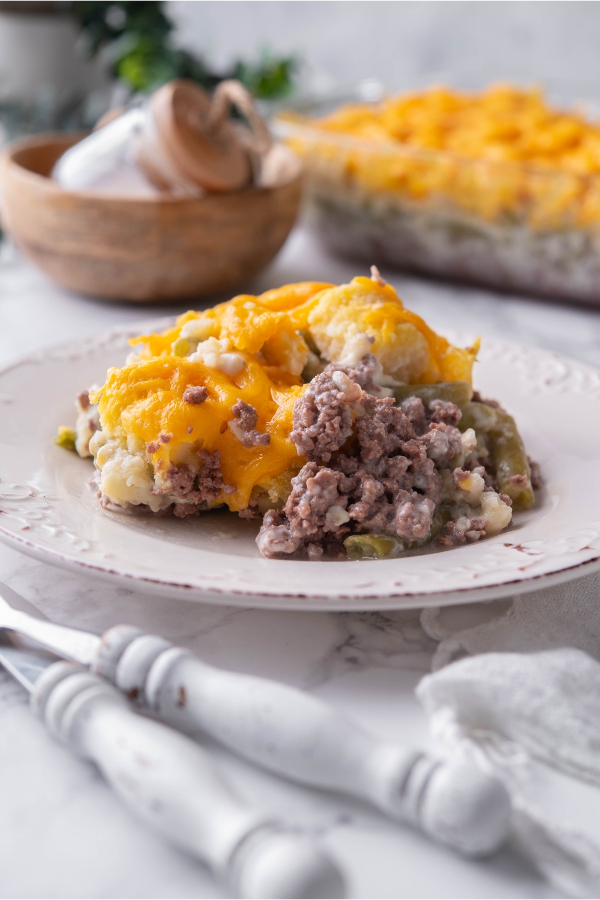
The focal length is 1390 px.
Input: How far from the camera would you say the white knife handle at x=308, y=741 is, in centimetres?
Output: 29.8 cm.
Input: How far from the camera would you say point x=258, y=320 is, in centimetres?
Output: 39.8 cm.
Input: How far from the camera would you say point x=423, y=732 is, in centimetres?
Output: 32.6 cm.
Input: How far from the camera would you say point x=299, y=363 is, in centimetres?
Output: 40.1 cm.
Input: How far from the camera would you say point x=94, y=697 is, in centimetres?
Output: 30.8 cm.
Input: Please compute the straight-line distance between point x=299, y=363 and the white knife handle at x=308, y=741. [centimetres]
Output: 13.5 cm.
